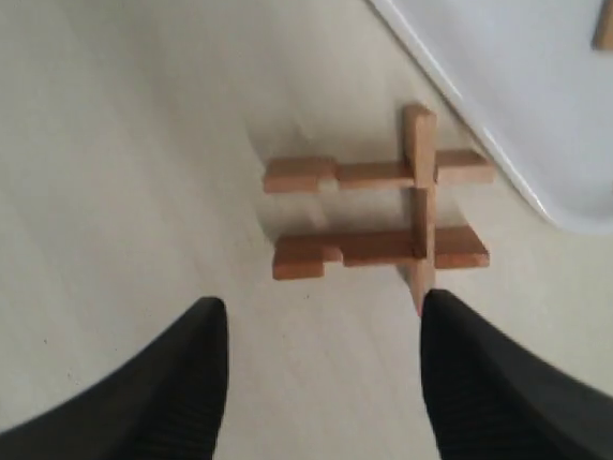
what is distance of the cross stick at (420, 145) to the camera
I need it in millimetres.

~166 millimetres

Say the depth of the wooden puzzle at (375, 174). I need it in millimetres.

~177 millimetres

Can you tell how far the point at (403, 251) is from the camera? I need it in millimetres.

~185 millimetres

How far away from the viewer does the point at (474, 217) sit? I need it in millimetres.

~202 millimetres

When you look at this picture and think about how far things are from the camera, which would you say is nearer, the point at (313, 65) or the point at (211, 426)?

the point at (211, 426)

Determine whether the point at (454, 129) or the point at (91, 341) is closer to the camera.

the point at (454, 129)

